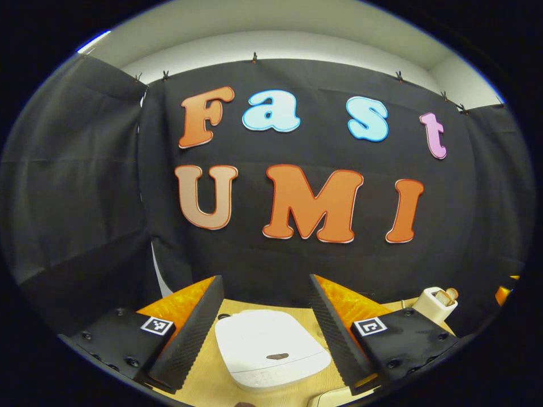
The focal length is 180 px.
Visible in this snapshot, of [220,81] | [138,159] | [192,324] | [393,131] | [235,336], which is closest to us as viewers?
[192,324]

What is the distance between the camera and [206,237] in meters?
0.765

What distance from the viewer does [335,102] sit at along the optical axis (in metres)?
0.581

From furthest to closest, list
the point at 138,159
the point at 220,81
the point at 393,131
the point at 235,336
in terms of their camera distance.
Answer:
the point at 138,159, the point at 220,81, the point at 393,131, the point at 235,336

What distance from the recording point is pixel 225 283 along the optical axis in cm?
77.2

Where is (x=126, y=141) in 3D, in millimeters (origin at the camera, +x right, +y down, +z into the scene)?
(-712, -355, 628)

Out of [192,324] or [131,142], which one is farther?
[131,142]

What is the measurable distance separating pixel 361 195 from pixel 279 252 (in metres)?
0.403

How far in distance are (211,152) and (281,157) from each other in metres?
0.292

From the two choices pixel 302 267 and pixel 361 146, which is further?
pixel 302 267

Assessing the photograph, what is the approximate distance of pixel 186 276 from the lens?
0.923 metres

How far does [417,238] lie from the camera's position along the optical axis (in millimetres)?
590

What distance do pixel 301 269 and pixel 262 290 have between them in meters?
0.222

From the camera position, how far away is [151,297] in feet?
2.372

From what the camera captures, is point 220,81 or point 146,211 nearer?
point 220,81

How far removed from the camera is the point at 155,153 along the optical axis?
0.751m

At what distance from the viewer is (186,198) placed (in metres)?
0.753

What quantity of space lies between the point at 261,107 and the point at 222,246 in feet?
2.254

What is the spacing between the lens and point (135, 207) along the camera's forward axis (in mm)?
705

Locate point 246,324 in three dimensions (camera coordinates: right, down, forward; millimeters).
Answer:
(-66, 385, 397)

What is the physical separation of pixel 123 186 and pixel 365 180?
1035mm

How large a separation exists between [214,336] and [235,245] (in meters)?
0.438

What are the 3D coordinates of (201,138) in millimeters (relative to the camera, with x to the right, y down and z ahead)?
(-295, -316, 683)
